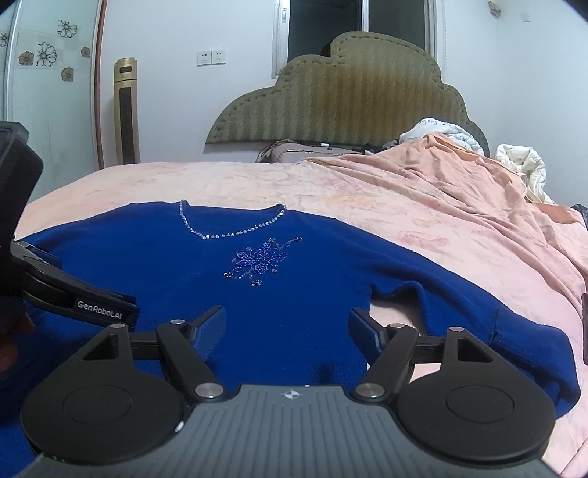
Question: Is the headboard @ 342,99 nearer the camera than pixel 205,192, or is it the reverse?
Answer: Pixel 205,192.

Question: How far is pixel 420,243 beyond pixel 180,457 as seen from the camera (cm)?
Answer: Approx. 32.4cm.

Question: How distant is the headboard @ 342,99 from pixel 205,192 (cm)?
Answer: Approx. 128.6cm.

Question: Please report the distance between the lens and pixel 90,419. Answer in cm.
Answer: Approx. 3.6cm.

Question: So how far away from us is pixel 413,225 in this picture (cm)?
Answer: Approx. 41.0cm.

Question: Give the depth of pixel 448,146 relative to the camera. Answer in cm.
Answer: Approx. 71.8cm.

